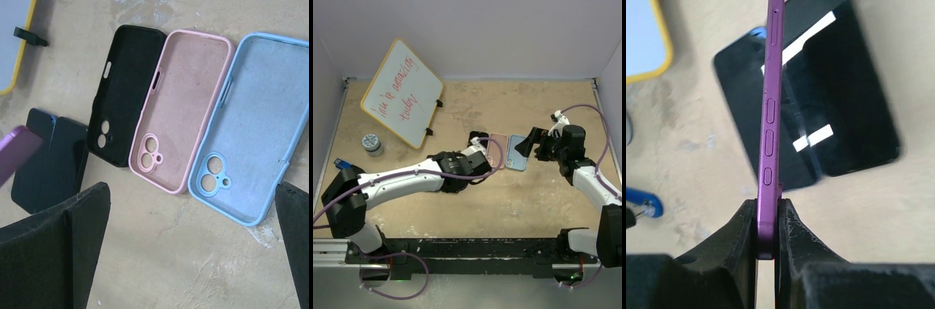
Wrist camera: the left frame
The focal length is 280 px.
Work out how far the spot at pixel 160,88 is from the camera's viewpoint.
289 mm
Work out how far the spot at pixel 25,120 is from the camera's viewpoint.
465 mm
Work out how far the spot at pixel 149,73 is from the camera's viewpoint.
299 mm
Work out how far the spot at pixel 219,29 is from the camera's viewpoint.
253 mm
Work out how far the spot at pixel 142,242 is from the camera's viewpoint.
302 mm
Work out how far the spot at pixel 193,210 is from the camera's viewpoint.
263 mm
